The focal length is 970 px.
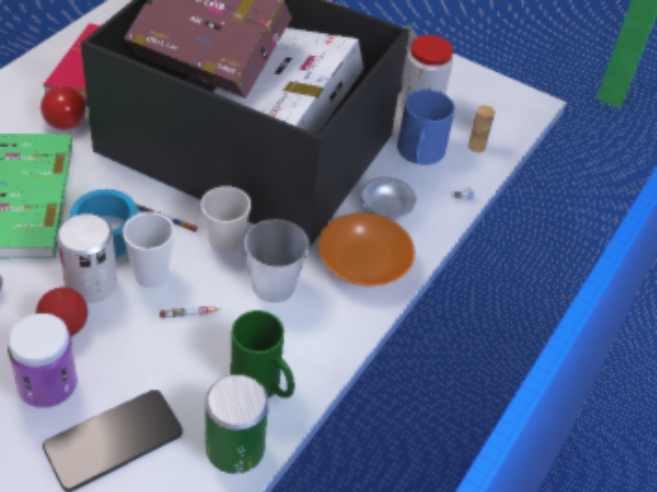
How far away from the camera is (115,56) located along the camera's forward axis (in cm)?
137.8

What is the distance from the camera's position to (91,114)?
149.3 centimetres

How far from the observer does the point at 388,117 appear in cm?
157.9

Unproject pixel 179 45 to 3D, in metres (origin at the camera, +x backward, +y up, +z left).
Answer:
(-1.423, 0.299, 0.223)

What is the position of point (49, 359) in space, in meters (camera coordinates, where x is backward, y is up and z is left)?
(-1.170, -0.136, 0.337)

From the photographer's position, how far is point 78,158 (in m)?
1.544

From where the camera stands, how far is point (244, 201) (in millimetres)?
1422

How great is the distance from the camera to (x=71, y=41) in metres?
1.745

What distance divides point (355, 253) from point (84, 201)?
0.409m

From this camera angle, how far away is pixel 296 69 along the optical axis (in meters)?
1.459

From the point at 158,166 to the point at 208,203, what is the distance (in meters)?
0.134

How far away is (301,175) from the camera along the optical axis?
4.457 feet

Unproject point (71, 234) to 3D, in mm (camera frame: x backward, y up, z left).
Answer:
(-1291, 15, 345)

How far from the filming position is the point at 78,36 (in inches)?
69.20
